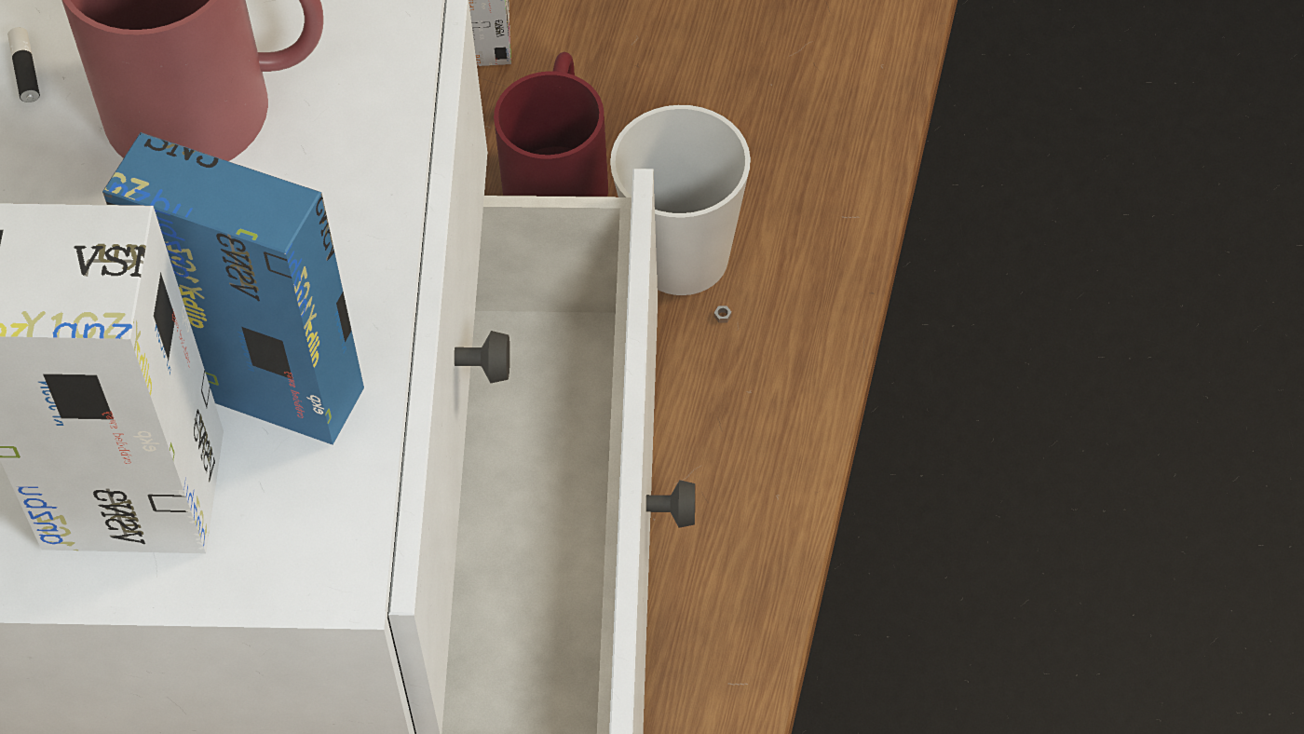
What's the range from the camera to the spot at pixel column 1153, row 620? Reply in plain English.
The spot at pixel column 1153, row 620 is at a depth of 2.46 metres.

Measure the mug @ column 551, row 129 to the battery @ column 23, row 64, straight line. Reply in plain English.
The segment joining the mug @ column 551, row 129 and the battery @ column 23, row 64 has a length of 0.44 metres.

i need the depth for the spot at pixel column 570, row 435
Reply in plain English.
The camera sees the spot at pixel column 570, row 435 at a depth of 1.60 metres.

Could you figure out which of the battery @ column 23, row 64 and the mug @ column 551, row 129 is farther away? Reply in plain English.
From the camera's viewpoint, the farther of the battery @ column 23, row 64 and the mug @ column 551, row 129 is the mug.

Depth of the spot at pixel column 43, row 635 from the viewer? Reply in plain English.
The spot at pixel column 43, row 635 appears at a camera distance of 1.21 metres.

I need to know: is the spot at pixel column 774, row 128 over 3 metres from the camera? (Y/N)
N

